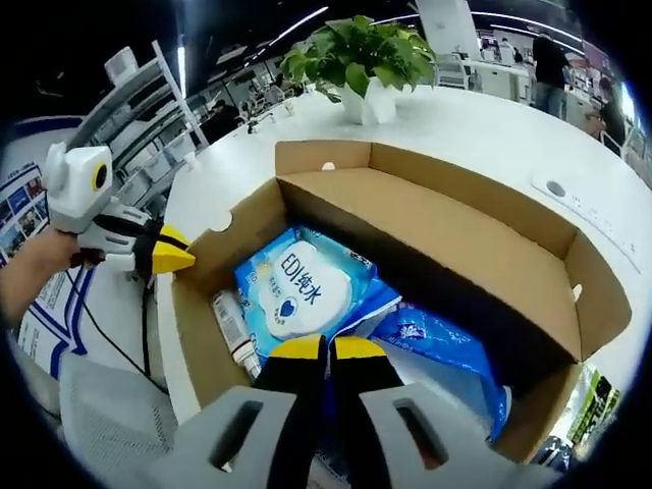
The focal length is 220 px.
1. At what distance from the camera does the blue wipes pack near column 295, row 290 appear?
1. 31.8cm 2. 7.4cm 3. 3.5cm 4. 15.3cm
4
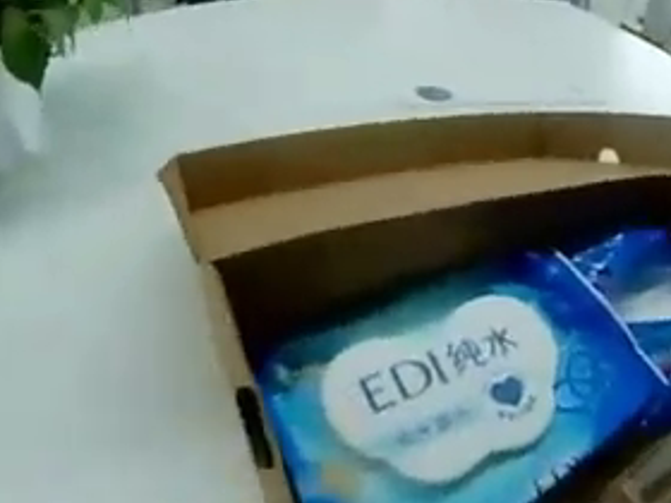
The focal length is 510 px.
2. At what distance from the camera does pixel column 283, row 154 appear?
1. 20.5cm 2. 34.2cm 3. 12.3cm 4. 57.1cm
2
